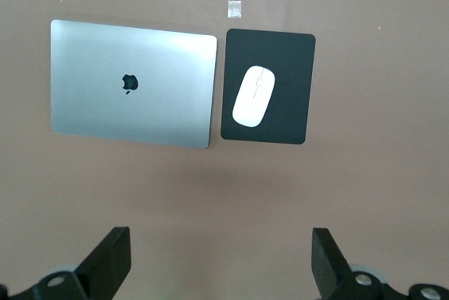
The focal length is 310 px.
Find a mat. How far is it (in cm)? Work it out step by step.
Pixel: (290, 59)
Endpoints: (263, 141), (271, 31)
Span in pixels = √((271 − 263)² + (141 − 31)²) = 110 px
Real span ≈ 20.4 cm
Depth = focal length × real span / span in pixels = 310 × 20.4 / 110 = 57.5 cm
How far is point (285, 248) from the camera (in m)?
0.634
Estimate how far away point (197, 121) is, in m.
0.580
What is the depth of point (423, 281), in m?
0.644
